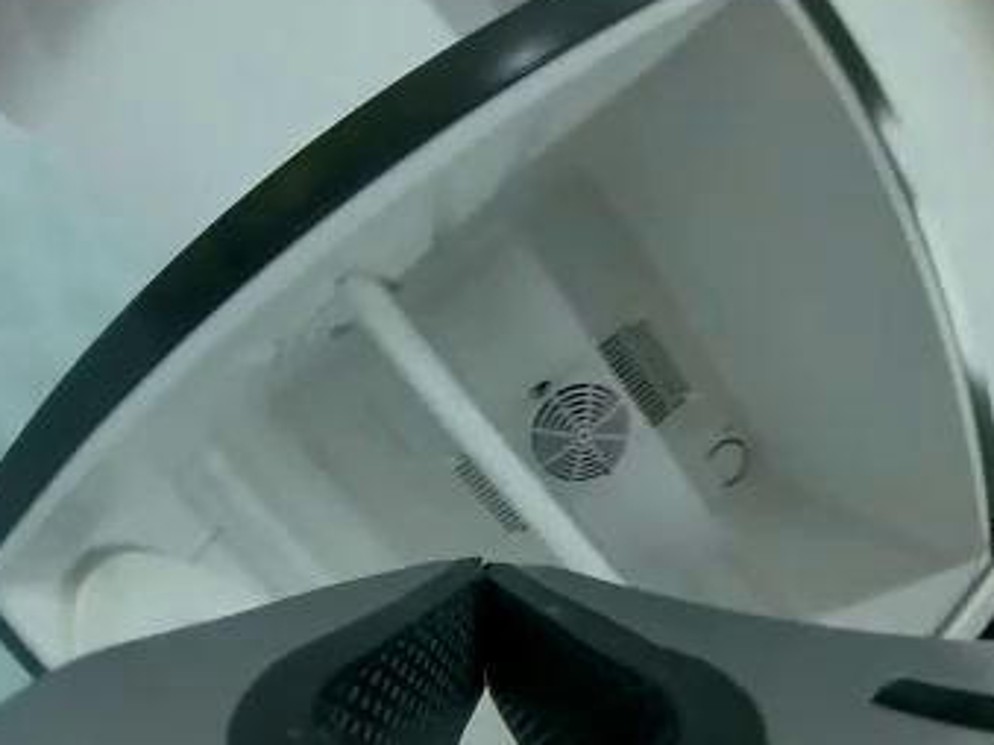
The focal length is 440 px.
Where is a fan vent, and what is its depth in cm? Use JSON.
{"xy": [579, 429], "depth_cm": 33.3}
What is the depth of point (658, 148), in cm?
23.5
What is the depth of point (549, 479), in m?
0.332
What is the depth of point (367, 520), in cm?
31.5
